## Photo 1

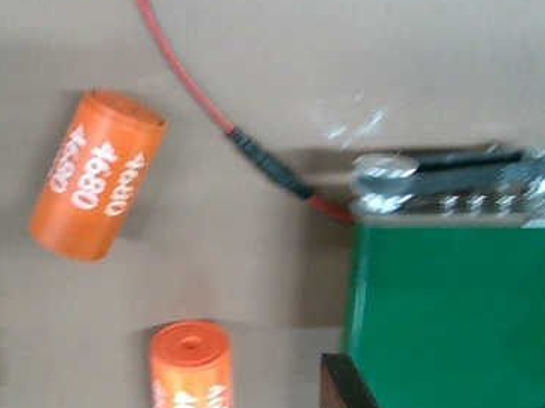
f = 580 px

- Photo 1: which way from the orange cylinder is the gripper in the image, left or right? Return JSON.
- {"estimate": "right"}
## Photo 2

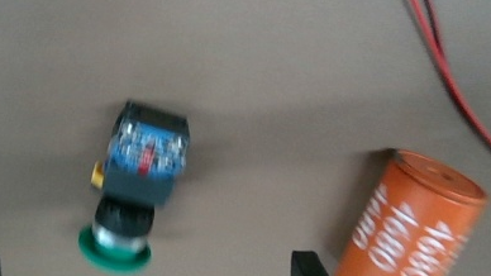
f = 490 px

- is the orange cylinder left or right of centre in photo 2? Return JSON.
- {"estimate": "right"}
